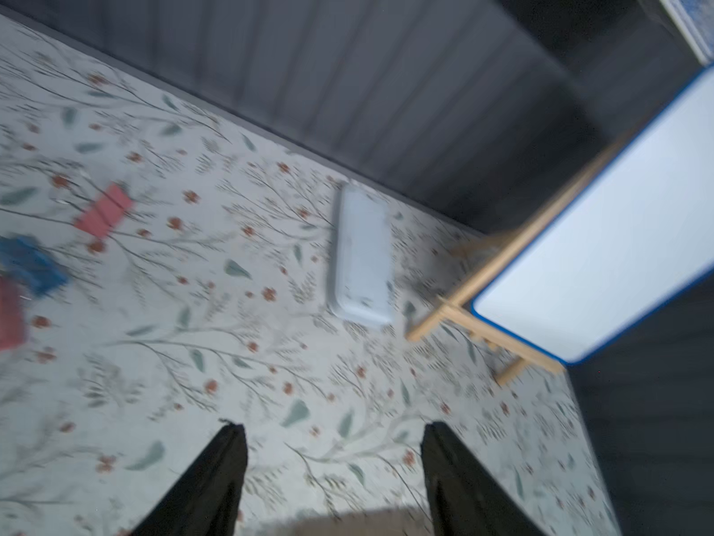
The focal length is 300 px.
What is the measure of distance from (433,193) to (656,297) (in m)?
0.347

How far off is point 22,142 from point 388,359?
45.4 cm

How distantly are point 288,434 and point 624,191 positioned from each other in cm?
40.6

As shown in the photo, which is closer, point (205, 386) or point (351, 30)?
point (205, 386)

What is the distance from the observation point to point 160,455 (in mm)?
232

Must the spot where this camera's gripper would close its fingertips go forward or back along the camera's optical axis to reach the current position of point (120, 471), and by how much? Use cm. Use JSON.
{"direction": "forward", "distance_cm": 12.0}

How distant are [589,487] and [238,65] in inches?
31.47

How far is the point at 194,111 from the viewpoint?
1.285 ft

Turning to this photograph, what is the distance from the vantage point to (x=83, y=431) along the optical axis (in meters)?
0.212

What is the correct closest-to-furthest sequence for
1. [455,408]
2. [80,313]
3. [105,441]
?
[105,441] → [80,313] → [455,408]

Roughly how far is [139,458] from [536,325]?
18.08 inches

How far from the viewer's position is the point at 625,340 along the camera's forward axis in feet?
2.061

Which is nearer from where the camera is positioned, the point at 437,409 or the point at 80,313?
the point at 80,313

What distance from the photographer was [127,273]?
27.2cm

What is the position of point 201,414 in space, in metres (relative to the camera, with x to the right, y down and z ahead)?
(-0.141, 0.124, 0.260)

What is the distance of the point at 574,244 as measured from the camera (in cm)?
35.7

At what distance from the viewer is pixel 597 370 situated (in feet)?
2.139

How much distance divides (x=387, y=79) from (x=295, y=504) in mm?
488

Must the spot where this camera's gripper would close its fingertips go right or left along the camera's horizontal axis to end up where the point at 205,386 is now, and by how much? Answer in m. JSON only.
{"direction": "left", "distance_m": 0.135}

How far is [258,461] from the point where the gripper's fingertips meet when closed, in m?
0.226

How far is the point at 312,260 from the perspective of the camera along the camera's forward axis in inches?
15.71

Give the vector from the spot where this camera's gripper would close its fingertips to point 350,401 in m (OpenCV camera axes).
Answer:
(0.000, 0.093, 0.251)

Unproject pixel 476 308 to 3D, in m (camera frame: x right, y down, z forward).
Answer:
(0.150, 0.048, 0.398)

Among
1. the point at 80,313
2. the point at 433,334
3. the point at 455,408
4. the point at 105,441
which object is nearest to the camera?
the point at 105,441

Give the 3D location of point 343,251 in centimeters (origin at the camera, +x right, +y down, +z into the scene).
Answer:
(-1.9, -2.1, 39.5)

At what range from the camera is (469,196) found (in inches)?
24.52

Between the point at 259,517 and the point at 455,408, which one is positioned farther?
the point at 455,408
